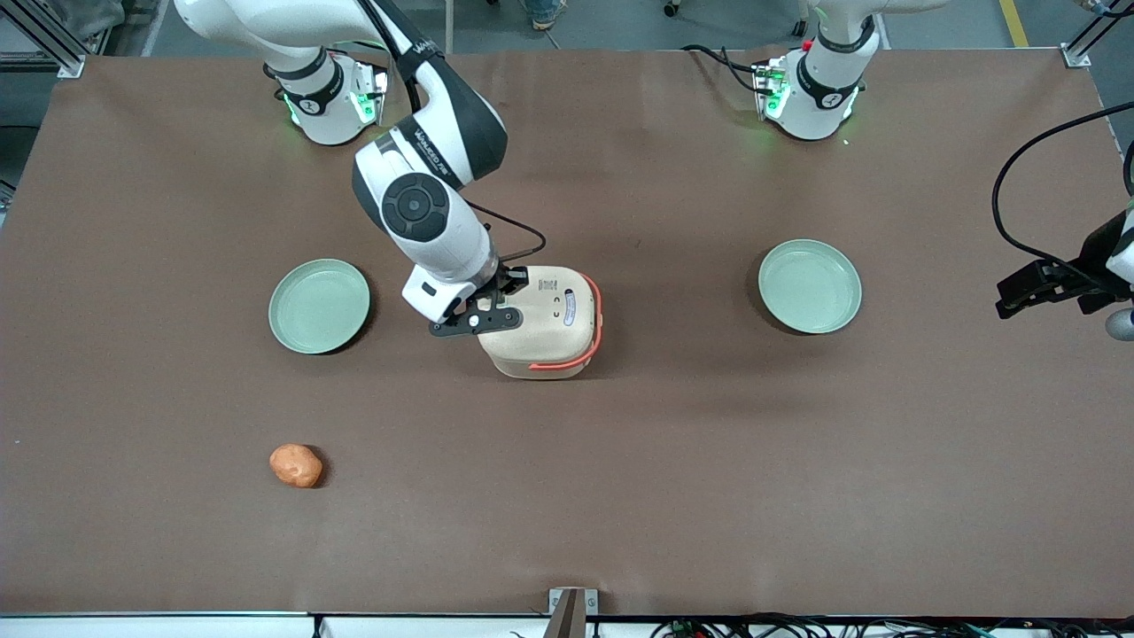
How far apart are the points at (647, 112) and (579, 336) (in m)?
0.632
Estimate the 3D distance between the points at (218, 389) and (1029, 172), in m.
1.714
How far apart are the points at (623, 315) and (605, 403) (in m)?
0.178
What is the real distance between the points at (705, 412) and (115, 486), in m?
1.068
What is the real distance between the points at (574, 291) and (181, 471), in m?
0.779
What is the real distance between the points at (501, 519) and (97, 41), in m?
2.731
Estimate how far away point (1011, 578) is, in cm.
96.1
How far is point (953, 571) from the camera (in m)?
0.968
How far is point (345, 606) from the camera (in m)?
0.968
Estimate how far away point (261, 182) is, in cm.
126.0
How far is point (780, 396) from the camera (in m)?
1.076
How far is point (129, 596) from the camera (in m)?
0.978
